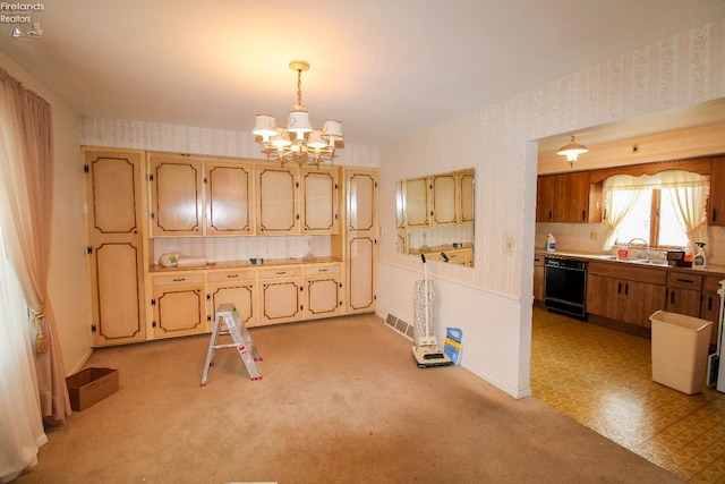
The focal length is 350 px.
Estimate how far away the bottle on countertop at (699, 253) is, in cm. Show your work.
Edge pixels: (701, 241), (699, 267)
True size ≈ 30.3 cm
Apparent size = √((701 − 699)² + (267 − 241)²) = 26 px
Depth = focal length × true size / apparent size = 350 × 30.3 / 26 = 407.9 cm
